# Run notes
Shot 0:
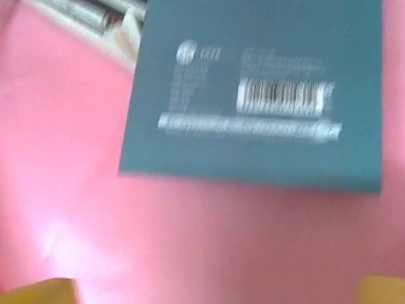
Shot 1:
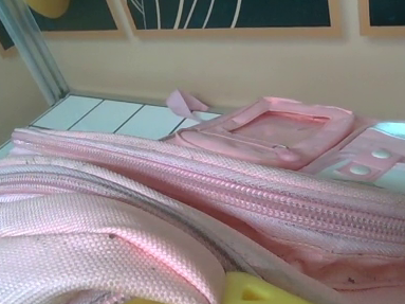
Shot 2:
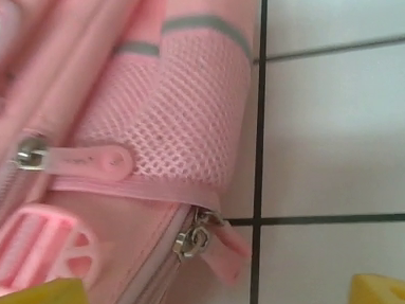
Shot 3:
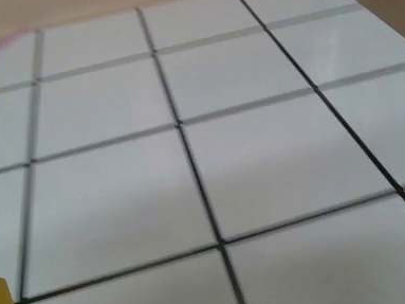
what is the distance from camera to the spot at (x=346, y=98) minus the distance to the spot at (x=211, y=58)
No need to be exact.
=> Approx. -6 centimetres.
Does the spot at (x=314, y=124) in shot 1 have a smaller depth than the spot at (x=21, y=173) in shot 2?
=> No.
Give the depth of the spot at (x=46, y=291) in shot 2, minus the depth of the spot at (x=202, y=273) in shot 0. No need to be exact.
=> -7 centimetres.
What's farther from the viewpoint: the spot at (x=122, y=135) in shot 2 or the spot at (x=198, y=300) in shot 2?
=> The spot at (x=198, y=300) in shot 2.
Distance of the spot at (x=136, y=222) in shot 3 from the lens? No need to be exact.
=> Approx. 23 centimetres.
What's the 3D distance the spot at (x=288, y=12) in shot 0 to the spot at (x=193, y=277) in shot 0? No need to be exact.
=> Approx. 10 centimetres.
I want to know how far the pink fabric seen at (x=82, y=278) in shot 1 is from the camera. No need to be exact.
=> Approx. 7 centimetres.
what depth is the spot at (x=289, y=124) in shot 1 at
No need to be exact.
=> Approx. 40 centimetres.
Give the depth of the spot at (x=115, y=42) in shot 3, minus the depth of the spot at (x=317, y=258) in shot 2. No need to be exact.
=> 19 centimetres.
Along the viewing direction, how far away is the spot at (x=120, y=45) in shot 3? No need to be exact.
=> Approx. 37 centimetres.
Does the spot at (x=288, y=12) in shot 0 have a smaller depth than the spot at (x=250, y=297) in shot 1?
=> No.
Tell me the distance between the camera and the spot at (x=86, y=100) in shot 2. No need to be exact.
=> Approx. 18 centimetres.
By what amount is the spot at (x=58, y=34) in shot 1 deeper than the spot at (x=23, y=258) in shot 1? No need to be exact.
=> Approx. 68 centimetres.
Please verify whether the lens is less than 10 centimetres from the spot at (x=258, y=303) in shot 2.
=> No.
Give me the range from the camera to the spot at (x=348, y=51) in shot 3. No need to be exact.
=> Approx. 32 centimetres.
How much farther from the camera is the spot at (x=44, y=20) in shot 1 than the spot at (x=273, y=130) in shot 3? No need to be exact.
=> 50 centimetres.
